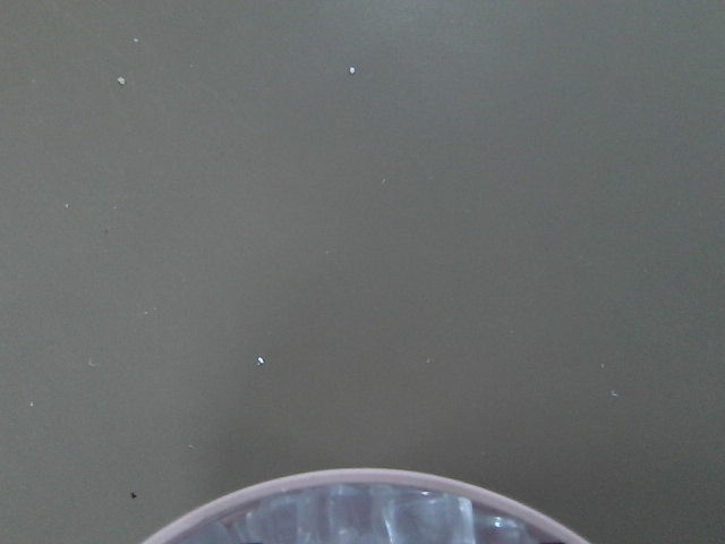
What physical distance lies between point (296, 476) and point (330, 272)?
0.091m

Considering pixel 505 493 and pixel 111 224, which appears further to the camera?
pixel 111 224

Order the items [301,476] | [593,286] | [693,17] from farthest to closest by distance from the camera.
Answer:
[693,17] → [593,286] → [301,476]

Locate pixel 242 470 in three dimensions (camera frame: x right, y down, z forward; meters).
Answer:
(-0.053, 0.087, 0.235)

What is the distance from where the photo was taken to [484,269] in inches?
9.68

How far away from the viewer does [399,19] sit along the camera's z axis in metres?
0.269

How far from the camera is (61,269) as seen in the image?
254 mm

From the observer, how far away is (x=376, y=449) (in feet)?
0.768

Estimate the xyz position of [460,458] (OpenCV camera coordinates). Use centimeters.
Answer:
(4.3, 8.1, 23.2)

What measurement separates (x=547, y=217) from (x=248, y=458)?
17.7 centimetres

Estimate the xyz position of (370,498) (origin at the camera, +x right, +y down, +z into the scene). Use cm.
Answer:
(0.3, 8.0, 18.8)

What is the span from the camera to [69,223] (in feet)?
0.845

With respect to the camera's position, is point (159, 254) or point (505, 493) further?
point (159, 254)

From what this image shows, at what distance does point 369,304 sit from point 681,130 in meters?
0.172

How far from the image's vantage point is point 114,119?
0.266 m

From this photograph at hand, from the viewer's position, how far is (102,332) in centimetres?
24.8

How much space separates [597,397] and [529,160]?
11.4 centimetres

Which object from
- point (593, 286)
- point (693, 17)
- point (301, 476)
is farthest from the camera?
point (693, 17)

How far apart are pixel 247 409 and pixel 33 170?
162 mm

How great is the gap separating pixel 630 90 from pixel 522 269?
10.5 cm

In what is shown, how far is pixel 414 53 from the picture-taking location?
266mm

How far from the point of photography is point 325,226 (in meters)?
0.252
